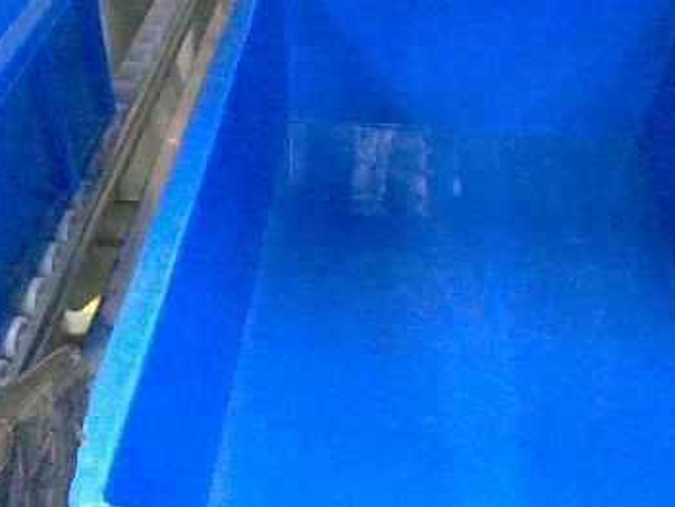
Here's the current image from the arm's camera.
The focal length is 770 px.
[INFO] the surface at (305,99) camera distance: 27.7 inches
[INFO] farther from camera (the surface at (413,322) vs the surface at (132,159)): The surface at (132,159)
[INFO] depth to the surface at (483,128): 27.8 inches
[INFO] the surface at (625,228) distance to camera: 24.3 inches
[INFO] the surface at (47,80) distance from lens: 20.8 inches
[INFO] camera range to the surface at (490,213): 24.8 inches
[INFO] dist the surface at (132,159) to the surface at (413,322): 10.9 inches
